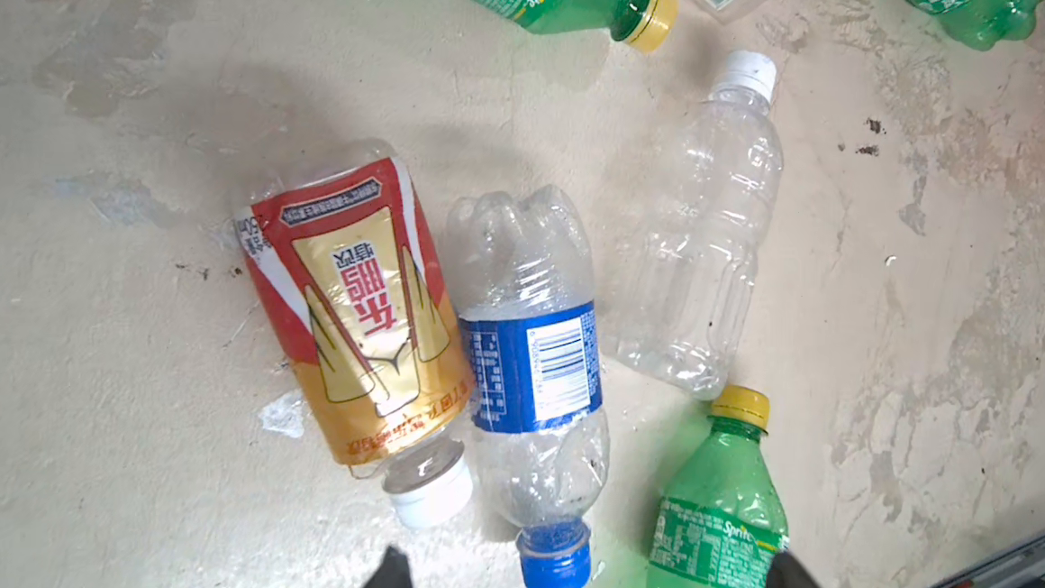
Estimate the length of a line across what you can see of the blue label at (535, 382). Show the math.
Physical size ~ 4.0 cm
Opposite edges: (527, 318), (541, 429)
Size in pixels = sqrt((541 - 527)**2 + (429 - 318)**2) = 112 px
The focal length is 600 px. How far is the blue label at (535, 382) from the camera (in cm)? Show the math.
Distance = focal length * physical size / size in pixels = 600 * 4.0 / 112 = 21.4 cm
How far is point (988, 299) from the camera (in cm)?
48.3
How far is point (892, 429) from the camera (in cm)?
41.8
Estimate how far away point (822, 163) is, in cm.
39.4
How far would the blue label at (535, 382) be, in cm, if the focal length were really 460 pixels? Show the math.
Distance = focal length * physical size / size in pixels = 460 * 4.0 / 112 = 16.4 cm
